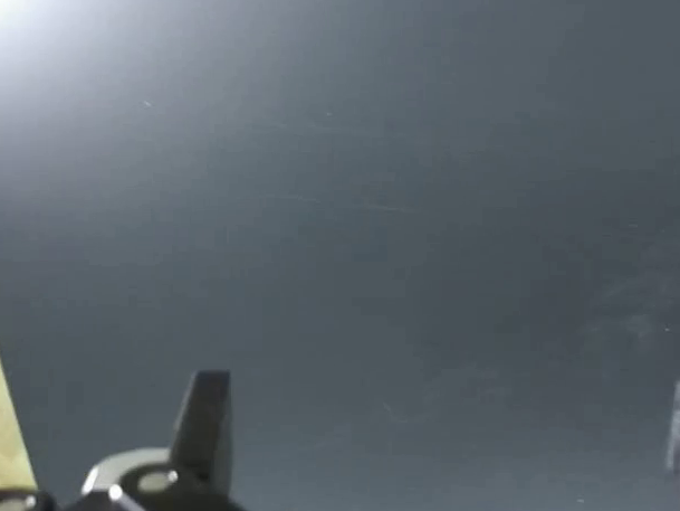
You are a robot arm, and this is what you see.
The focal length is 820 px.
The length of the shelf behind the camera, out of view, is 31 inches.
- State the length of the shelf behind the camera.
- 31 inches
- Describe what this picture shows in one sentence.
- A mostly bare, dark grey surface with a bright glare in the upper left, part of a dark gripper at the bottom left, and a yellowish object cut off at the left edge.
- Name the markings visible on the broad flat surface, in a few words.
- faint scratches and pale smudges
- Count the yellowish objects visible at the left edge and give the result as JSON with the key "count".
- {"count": 1}
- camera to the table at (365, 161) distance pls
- Estimated at 0.608 m.
